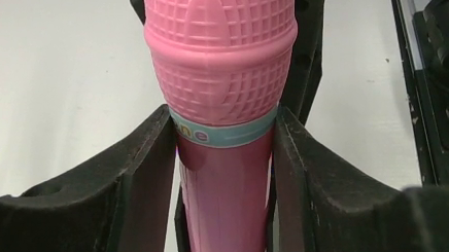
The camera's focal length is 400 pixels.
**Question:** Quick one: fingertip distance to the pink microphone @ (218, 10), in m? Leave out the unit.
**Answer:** 0.058

